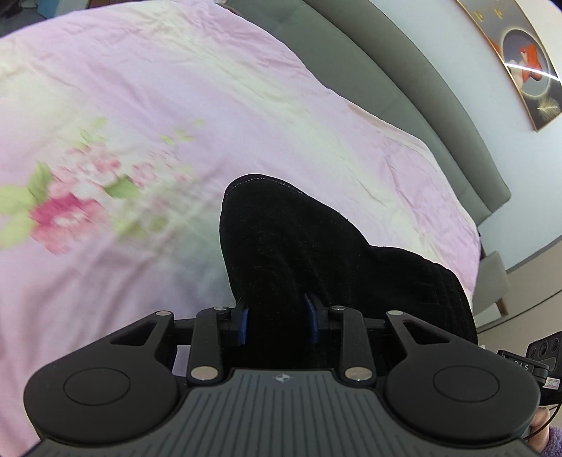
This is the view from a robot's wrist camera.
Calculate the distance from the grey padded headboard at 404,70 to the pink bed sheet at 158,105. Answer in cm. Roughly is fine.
115 centimeters
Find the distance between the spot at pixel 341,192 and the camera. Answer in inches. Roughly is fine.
22 inches
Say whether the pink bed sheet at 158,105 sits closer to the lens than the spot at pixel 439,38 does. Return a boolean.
True
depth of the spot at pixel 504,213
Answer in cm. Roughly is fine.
123 centimeters
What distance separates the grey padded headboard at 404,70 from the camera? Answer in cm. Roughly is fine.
95 centimeters
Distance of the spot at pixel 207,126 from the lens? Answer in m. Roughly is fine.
0.38 meters
